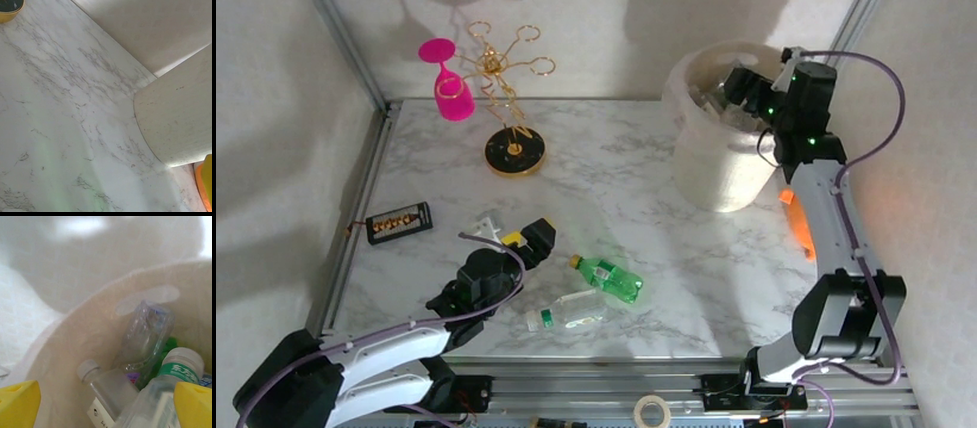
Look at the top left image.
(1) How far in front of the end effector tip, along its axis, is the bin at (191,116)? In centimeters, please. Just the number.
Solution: 27.0
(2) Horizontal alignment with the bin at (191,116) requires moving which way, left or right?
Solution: right
